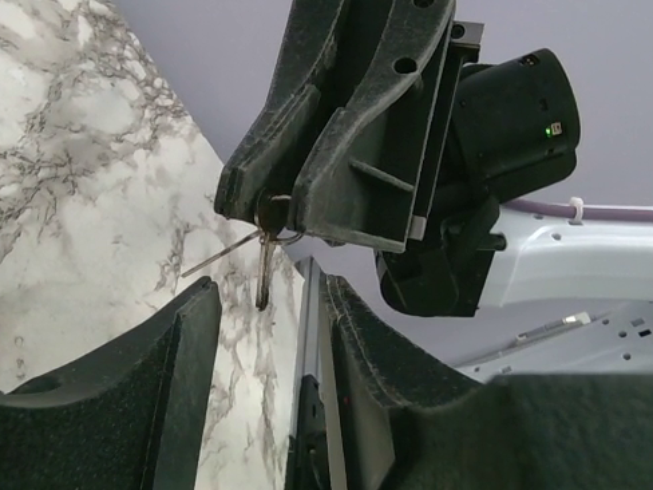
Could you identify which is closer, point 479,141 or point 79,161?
point 479,141

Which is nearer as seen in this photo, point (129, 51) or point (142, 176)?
point (142, 176)

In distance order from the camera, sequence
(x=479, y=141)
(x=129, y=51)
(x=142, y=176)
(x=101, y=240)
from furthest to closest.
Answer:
(x=129, y=51) > (x=142, y=176) > (x=101, y=240) > (x=479, y=141)

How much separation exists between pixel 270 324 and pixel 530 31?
0.419 meters

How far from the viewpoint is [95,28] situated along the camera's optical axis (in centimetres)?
47.1

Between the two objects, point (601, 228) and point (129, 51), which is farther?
point (129, 51)

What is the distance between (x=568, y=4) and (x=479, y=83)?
14.27 inches

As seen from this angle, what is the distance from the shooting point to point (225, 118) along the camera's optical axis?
24.50 inches

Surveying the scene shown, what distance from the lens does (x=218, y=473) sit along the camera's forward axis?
39.3 cm

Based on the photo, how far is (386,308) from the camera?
2.646ft

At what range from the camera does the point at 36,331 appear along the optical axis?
0.289 metres

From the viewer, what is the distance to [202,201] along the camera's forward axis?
536mm

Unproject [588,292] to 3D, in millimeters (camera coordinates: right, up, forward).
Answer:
(167, -30, 347)

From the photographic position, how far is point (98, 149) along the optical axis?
406mm

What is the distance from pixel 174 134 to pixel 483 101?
361 mm

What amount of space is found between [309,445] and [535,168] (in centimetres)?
35.2

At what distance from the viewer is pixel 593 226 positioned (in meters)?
0.336

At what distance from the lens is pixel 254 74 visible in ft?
1.951

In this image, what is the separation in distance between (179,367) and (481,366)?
738mm

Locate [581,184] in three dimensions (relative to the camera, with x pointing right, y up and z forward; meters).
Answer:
(0.310, 0.075, 0.654)

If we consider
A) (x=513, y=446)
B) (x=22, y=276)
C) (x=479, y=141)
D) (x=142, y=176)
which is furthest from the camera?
(x=142, y=176)

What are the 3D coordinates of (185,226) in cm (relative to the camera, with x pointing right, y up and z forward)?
(-13.3, 1.7, 48.5)

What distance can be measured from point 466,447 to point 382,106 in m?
0.135
